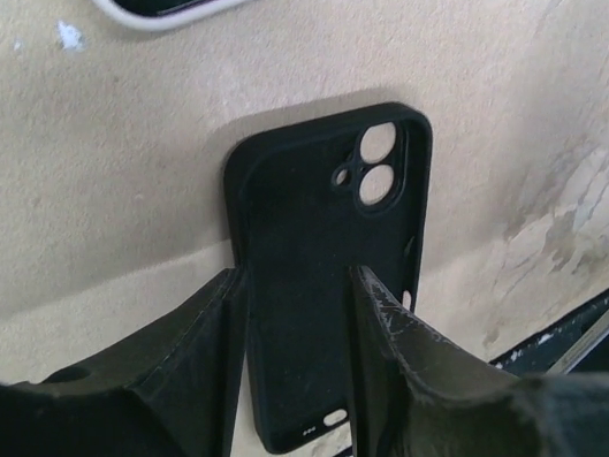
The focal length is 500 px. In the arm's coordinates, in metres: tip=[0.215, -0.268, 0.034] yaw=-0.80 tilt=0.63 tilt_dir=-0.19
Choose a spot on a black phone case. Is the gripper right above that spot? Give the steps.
Black phone case: pixel (306, 233)
Where the gripper would land: (263, 239)
Error right in the picture ~ 0.016 m
Error up in the picture ~ -0.003 m
Picture right, in the arm's axes = (cos(yaw), sin(yaw)) = (cos(-0.80), sin(-0.80)) = (0.697, -0.717)
Picture up, in the arm's axes = (-sin(yaw), cos(yaw)) = (0.717, 0.697)
Move = error right * picture right + error up * picture up = 0.016 * (0.697, -0.717) + (-0.003) * (0.717, 0.697) = (0.009, -0.014) m
Target = tip + move = (0.215, -0.268) + (0.009, -0.014) = (0.224, -0.282) m
Length of the move = sqrt(0.009**2 + (-0.014)**2) = 0.017 m
Lined up (within 0.02 m)? 0.017 < 0.02, so yes
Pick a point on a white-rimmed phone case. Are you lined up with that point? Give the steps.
White-rimmed phone case: pixel (191, 14)
Where the gripper would land: (263, 239)
Error right in the picture ~ -0.019 m
Error up in the picture ~ 0.075 m
Picture right, in the arm's axes = (cos(yaw), sin(yaw)) = (cos(-0.80), sin(-0.80)) = (0.697, -0.717)
Picture up, in the arm's axes = (-sin(yaw), cos(yaw)) = (0.717, 0.697)
Move = error right * picture right + error up * picture up = -0.019 * (0.697, -0.717) + 0.075 * (0.717, 0.697) = (0.041, 0.066) m
Target = tip + move = (0.215, -0.268) + (0.041, 0.066) = (0.256, -0.202) m
Length of the move = sqrt(0.041**2 + 0.066**2) = 0.078 m
Lined up (within 0.02 m)? 0.078 >= 0.02, so no
